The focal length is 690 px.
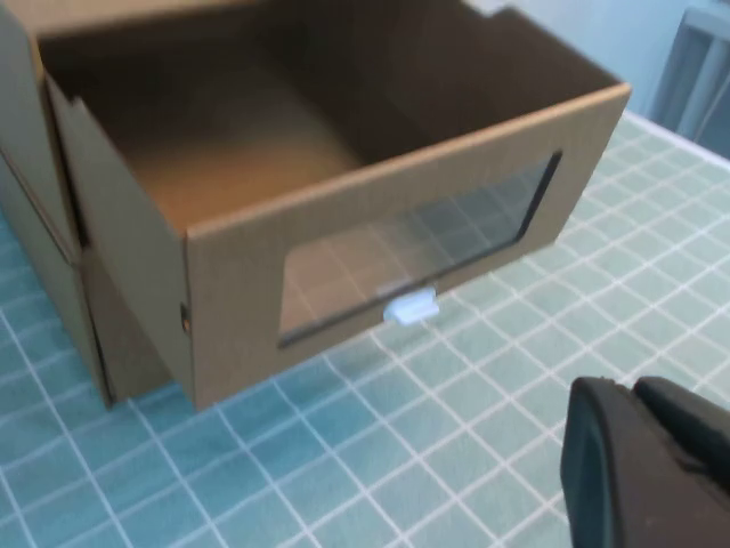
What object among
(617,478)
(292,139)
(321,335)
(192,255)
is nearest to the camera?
(617,478)

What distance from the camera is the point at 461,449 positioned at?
1.612 ft

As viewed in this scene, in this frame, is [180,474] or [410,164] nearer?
[410,164]

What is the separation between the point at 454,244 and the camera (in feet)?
1.392

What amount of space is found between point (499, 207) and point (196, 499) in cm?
26.7

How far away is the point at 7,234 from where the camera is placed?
2.109 feet

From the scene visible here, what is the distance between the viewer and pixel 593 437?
0.100 m

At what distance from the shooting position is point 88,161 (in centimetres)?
32.6

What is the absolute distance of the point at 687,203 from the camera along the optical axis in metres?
0.735

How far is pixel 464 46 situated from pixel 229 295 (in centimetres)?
26.8

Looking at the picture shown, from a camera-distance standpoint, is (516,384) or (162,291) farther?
(516,384)

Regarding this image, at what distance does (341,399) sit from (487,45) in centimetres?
26.9

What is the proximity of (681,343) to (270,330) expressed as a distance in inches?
15.54

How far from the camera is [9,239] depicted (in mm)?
638

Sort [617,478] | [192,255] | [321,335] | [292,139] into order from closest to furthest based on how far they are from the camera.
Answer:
[617,478] → [192,255] → [321,335] → [292,139]

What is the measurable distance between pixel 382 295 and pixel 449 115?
0.550 feet

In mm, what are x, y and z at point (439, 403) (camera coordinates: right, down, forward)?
(54, 92, 521)

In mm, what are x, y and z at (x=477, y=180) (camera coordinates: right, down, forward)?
(57, -52, 360)

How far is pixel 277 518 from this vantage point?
444mm

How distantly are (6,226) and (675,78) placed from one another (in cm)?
115.4

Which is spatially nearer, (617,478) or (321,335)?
(617,478)

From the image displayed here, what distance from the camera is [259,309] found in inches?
12.54

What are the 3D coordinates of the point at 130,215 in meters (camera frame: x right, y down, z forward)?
(-0.103, -0.029, 0.304)
